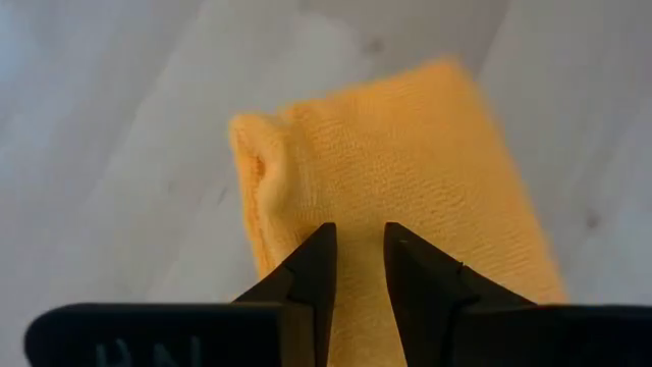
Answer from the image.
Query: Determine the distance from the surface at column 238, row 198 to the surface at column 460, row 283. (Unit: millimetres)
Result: About 104 mm, straight-line.
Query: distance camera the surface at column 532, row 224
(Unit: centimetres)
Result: Looks like 13.0 cm.
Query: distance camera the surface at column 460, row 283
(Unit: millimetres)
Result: Roughly 66 mm.
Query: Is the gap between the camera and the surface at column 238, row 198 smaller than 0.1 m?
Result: No.
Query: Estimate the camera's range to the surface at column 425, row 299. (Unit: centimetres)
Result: That's 7.1 cm.
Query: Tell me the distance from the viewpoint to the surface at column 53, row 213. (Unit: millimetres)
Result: I'd estimate 148 mm.
